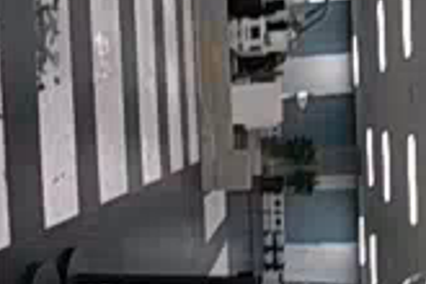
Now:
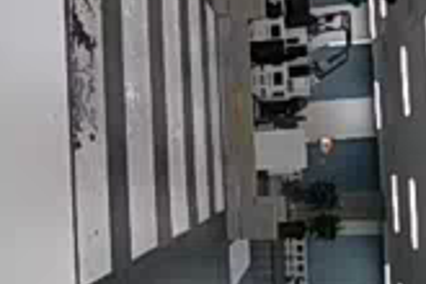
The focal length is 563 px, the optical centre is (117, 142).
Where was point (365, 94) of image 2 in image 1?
[343, 50]
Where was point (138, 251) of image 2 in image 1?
[107, 198]
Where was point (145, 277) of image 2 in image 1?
[115, 222]
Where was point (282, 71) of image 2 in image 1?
[260, 24]
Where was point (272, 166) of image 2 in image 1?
[250, 121]
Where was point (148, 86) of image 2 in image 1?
[117, 33]
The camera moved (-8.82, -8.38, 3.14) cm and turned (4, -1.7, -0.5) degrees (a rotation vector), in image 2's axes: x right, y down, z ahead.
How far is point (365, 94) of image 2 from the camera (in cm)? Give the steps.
In image 1: (343, 50)
Lens distortion: small
With the camera's turn undone = (343, 50) rotated by (-4, 1.7, 0.5) degrees = (361, 91)
Parallax in x = 361 - 365 = -4 px, too small to triangulate
Depth ≈ 1337.6 cm
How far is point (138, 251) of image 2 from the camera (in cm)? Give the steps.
In image 1: (107, 198)
Lens distortion: small
With the camera's turn undone = (107, 198) rotated by (-4, 1.7, 0.5) degrees = (123, 238)
Parallax in x = 123 - 138 = -15 px
Pixels from centre = 123 - 117 = 6 px
Depth = (focal length · move right - pixels from centre · move ahead) / parallax = (563 · (-8.82) - 6 · 3.14) / (-15) = (-4965.66 - 18.84) / (-15) = -4984.5 / (-15) = 332.3 cm
